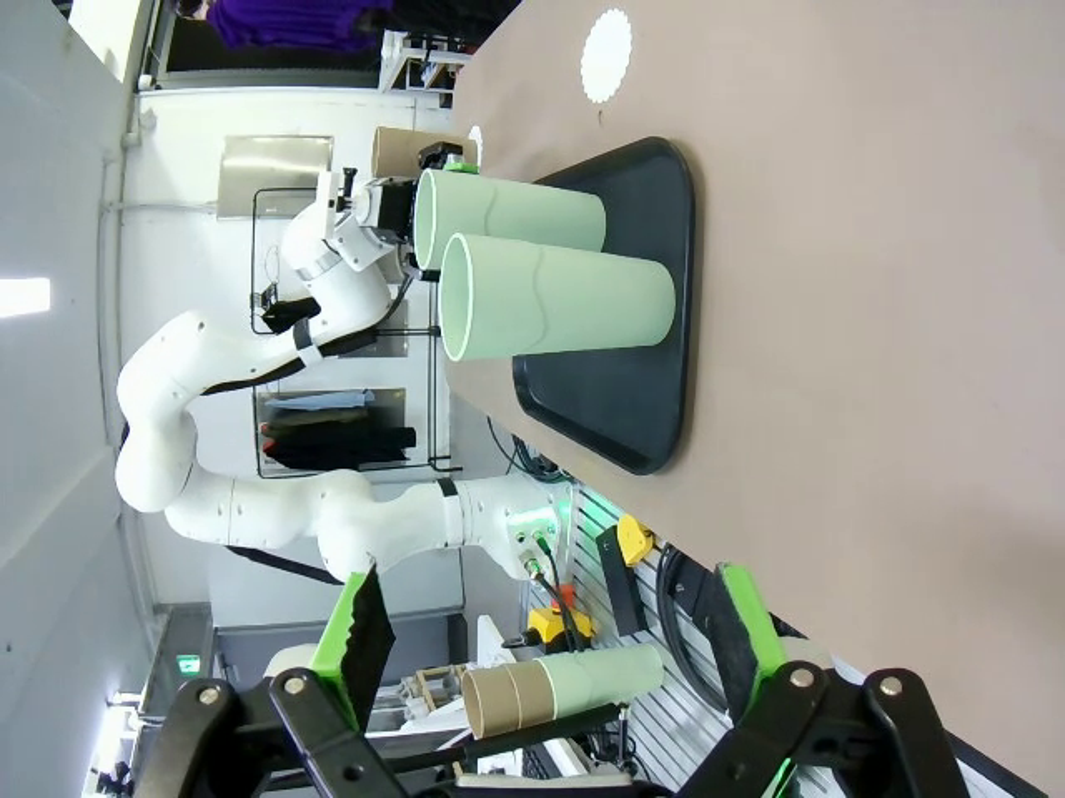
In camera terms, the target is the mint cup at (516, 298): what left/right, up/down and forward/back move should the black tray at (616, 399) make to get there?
left 0.081 meters, up 0.060 meters, back 0.146 meters

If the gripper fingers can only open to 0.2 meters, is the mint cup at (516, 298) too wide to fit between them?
no

